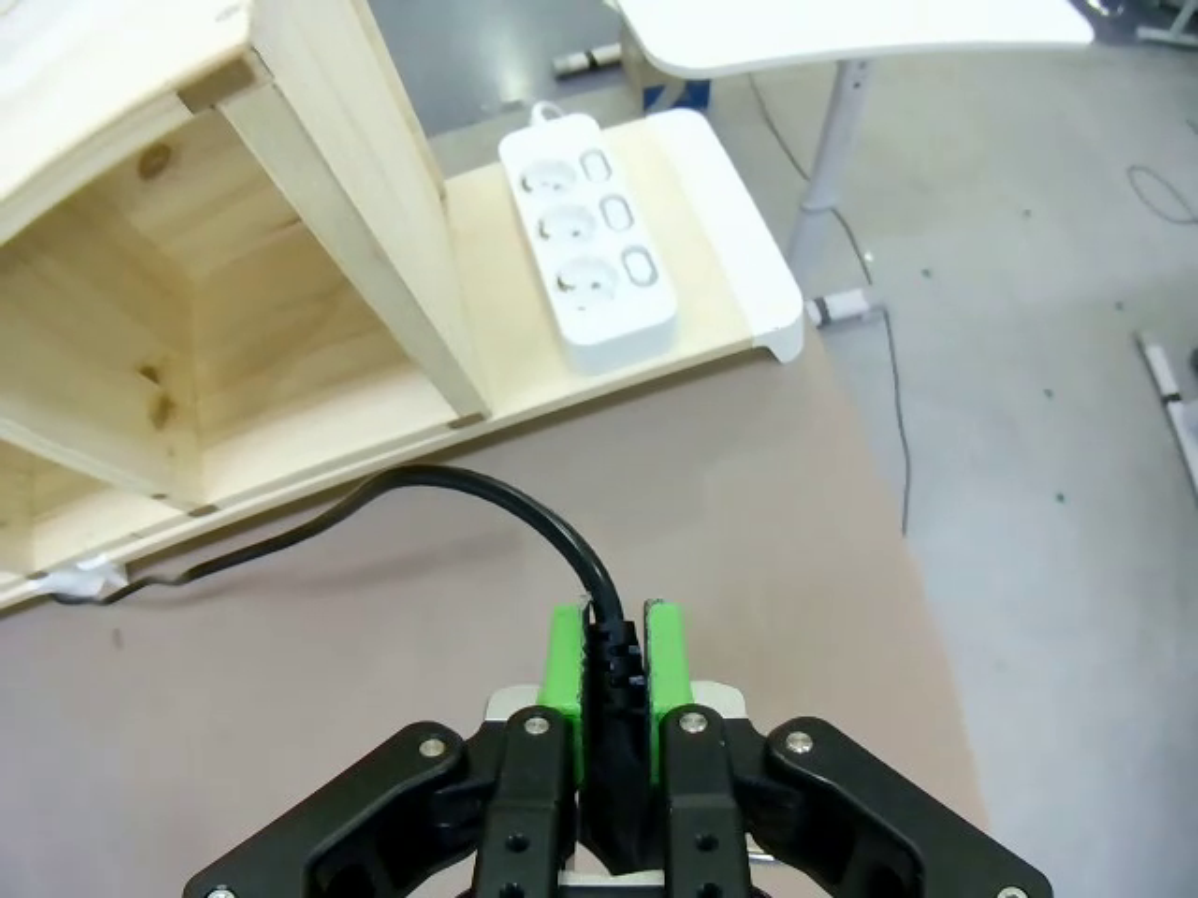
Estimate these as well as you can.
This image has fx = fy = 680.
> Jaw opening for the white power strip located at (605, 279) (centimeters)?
6.7
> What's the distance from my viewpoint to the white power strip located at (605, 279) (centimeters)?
38.0
